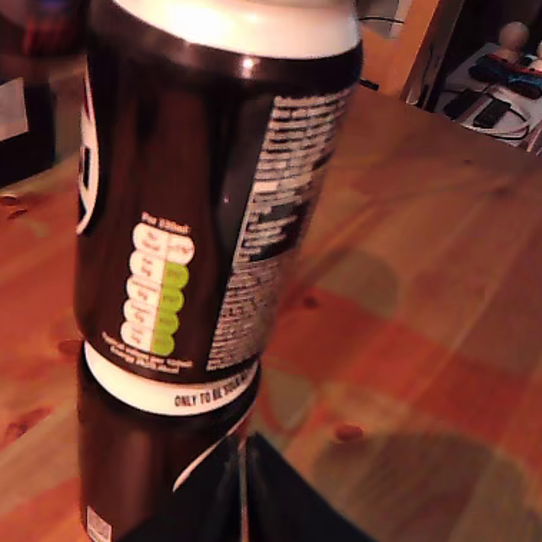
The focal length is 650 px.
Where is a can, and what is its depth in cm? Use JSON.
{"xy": [225, 66], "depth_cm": 12.6}
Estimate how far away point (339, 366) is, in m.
0.376
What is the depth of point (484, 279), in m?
0.460
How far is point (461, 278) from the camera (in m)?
0.458
